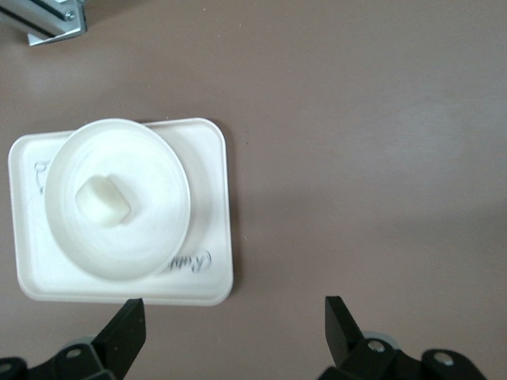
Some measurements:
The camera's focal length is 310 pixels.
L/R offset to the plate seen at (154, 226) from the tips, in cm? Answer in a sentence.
Compared with the fingertips, the plate seen at (154, 226) sits off to the side by 11.0 centimetres left.
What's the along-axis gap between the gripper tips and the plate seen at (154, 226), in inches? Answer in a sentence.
The fingertips would draw even with the plate seen at (154, 226) after a forward move of 8.3 inches.
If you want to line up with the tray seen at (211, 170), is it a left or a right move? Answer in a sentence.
Measured against the claw, the tray seen at (211, 170) lies left.
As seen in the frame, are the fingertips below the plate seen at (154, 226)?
Yes.
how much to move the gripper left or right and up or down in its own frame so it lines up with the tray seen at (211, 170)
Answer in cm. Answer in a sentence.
It's 3.8 centimetres left and 6.1 centimetres up in the gripper's frame.
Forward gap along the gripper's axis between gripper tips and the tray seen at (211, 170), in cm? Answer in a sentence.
The forward offset of the tray seen at (211, 170) from the gripper's fingertips along the gripper's pointing direction is 20.2 centimetres.
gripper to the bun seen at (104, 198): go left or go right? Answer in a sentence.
Horizontally, the bun seen at (104, 198) is offset from the gripper to the left.
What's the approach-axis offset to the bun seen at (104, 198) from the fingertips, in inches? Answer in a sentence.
Along where the gripper points, the separation between its tips and the bun seen at (104, 198) is 7.8 inches.
